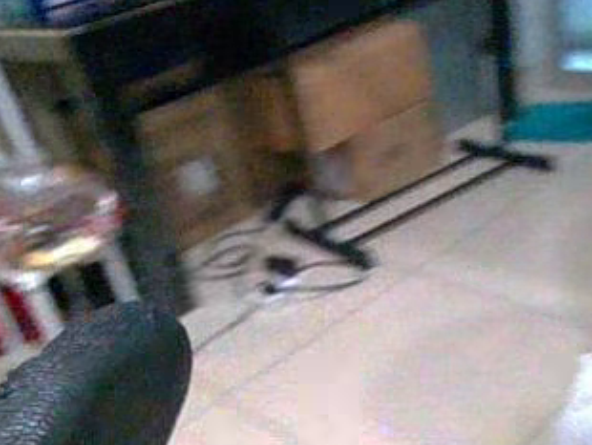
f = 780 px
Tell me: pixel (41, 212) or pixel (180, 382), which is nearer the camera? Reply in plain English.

Pixel (180, 382), by the look of it.

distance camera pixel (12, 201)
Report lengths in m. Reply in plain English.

About 1.62 metres.

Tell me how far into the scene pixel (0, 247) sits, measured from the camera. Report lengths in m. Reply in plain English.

Approximately 1.64 metres.

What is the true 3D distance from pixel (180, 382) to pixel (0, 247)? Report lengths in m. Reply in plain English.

It comes to 1.64 metres.

